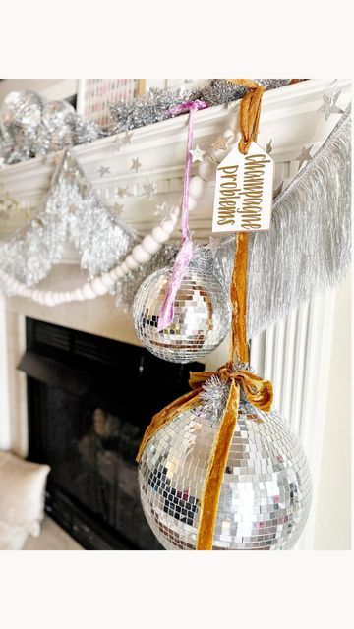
In this picture, how far from the camera is point (281, 299)? Tell me briefly.

Its depth is about 66.0 cm.

How far does the large disco ball ornament at (245, 483) lie from the point of view of this shot? Tell me briefly.

53.9 cm, roughly.

How far is the white gift tag at (244, 192) from where the picture was taken? Tell me briefly.

Around 60.9 cm.

How far away does the lavender ribbon at (185, 226) sit from the point where this was shot? Tell me briefly.

Around 67.4 cm.

Which is the far one, point (76, 215) or point (319, 374)? Tell me briefly.

Point (76, 215), it's more distant.

Which is farther away in this picture, point (334, 541) or the gold velvet ribbon at (227, 370)? Tell me briefly.

Point (334, 541) sits farther back.

Roughly how far is the white gift tag at (244, 192) from the lavender ribbon at (185, 226) in the actual scene? Tell me briefly.

roughly 10.3 cm

